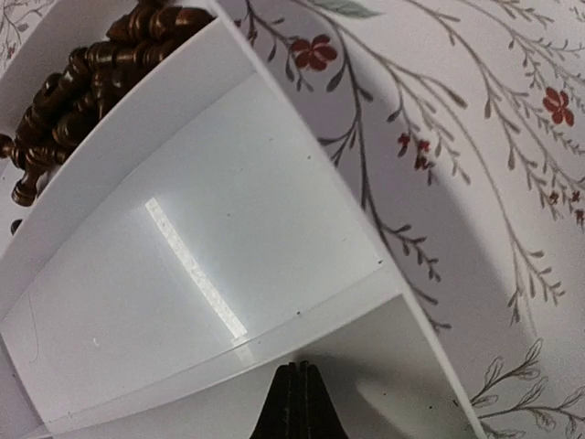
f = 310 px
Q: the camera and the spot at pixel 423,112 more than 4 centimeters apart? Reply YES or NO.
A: YES
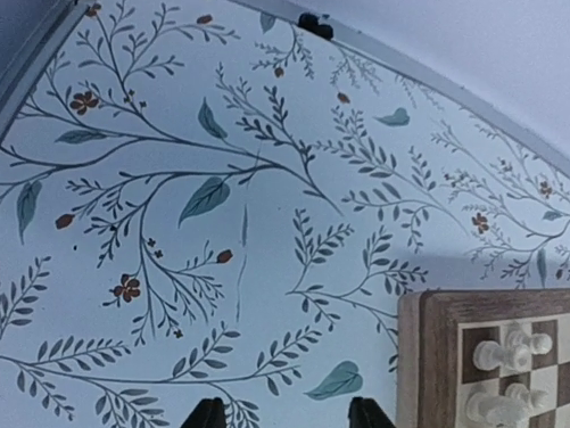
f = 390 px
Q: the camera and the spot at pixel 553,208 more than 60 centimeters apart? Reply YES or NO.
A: NO
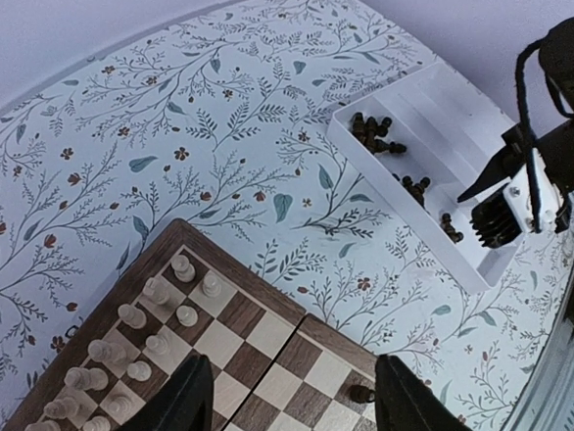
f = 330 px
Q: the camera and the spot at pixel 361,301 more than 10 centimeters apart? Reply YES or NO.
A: YES
